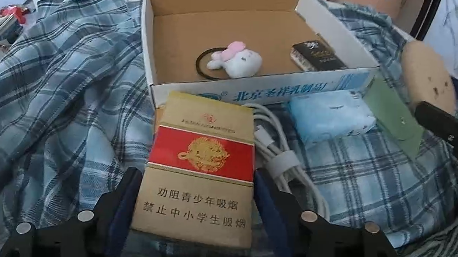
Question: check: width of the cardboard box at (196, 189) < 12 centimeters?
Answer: Yes

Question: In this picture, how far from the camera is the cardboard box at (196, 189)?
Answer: 10.2 centimeters from the camera.

